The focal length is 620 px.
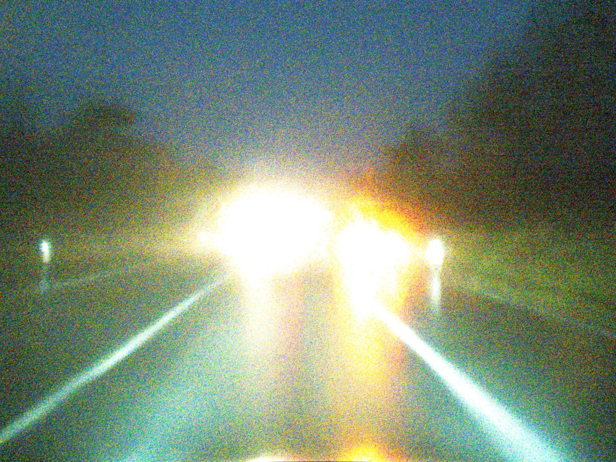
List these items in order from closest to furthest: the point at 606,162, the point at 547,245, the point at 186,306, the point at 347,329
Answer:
the point at 347,329
the point at 186,306
the point at 606,162
the point at 547,245

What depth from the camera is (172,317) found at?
34.9 ft

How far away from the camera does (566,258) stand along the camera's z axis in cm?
2166

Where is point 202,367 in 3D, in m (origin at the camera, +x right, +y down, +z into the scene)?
(-1.19, 1.47, 7.06)

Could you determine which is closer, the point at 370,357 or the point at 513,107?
the point at 370,357

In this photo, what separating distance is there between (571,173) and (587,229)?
2601mm

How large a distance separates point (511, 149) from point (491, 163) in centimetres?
210

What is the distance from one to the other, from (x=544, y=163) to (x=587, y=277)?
35.1ft

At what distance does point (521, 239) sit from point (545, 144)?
478cm

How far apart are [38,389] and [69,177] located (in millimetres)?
44595

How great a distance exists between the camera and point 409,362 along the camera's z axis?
7322mm

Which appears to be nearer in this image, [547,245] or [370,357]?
[370,357]

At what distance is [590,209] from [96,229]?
112 ft

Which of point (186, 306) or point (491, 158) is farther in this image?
point (491, 158)

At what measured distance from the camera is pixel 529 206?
29.3 m

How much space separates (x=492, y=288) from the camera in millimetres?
17834

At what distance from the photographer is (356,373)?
6.75 metres

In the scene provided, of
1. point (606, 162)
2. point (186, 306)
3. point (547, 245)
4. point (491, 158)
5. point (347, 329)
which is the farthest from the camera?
point (491, 158)

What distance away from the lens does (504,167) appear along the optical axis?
102 ft

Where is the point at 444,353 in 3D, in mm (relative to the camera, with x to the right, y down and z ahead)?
(1662, 1428, 7575)

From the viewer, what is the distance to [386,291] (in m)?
24.8

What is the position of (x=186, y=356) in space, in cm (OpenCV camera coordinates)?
(-143, 142, 739)

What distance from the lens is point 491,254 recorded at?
96.3ft
